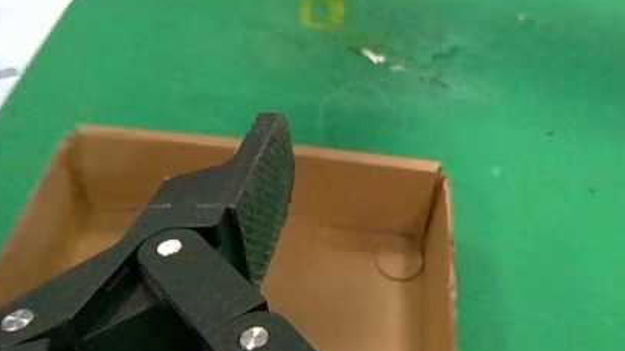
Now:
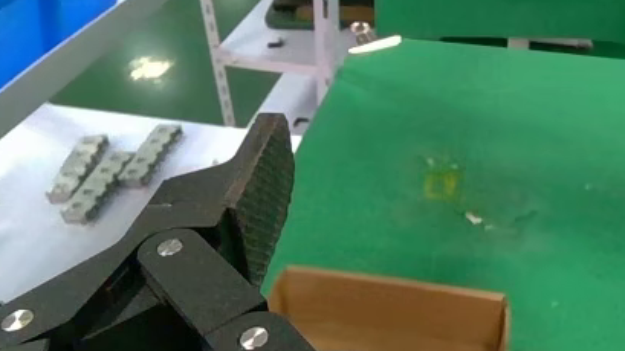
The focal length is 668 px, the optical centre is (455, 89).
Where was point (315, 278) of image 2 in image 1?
[130, 145]
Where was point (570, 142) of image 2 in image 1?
out of view
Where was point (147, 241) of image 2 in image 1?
on the gripper
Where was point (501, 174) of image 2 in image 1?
out of view
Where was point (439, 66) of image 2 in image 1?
out of view
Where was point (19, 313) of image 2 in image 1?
on the gripper
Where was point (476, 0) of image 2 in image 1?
out of view
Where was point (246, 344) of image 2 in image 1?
on the gripper
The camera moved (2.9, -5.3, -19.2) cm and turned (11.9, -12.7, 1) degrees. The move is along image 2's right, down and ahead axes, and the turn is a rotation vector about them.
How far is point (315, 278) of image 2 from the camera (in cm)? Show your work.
Match in image 1: (130, 145)
Lens distortion: small
Without the rotation = (130, 145) rotated by (-11.9, 12.7, -1) degrees = (292, 284)
Disparity in x = 292 - 315 = -23 px
Pixels from centre = 292 - 455 = -163 px
Depth = (focal length · move right - pixels from centre · move ahead) / disparity = (668 · 2.9 - (-163) · (-19.2)) / (-23) = (1937.2 - 3129.6) / (-23) = -1192.4 / (-23) = 51.8 cm
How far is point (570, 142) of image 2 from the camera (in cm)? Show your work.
Match in image 1: out of view, so can't triangulate
Estimated depth ≈ 74.7 cm
